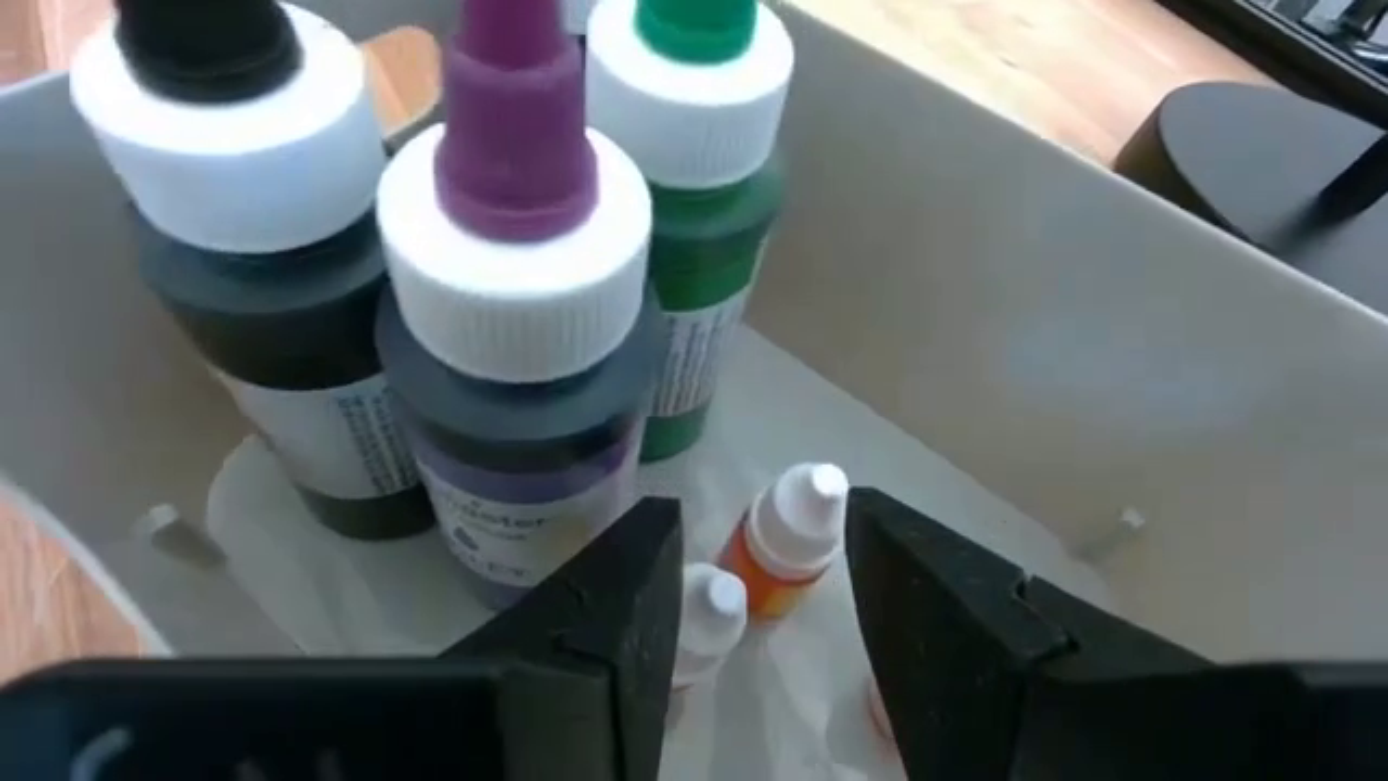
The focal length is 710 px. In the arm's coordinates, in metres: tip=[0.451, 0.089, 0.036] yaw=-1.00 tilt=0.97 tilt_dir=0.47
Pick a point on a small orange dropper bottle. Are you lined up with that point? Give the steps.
Small orange dropper bottle: at (786, 539)
Going straight down, the gripper lands at: (741, 562)
Offset right in the picture ≈ 0.007 m
Offset up in the picture ≈ 0.002 m
Picture right, in the arm's axes = (cos(yaw), sin(yaw)) = (cos(-1.00), sin(-1.00)) = (0.540, -0.841)
Picture up, in the arm's axes = (-sin(yaw), cos(yaw)) = (0.841, 0.540)
Move = offset right × picture right + offset up × picture up = 0.007 × (0.540, -0.841) + 0.002 × (0.841, 0.540) = (0.005, -0.005) m
New position = tip + move = (0.451, 0.089) + (0.005, -0.005) = (0.456, 0.084) m
Distance to move = √(0.005² + (-0.005)²) = 0.007 m
Lined up (within 0.02 m)? 0.007 < 0.02, so yes
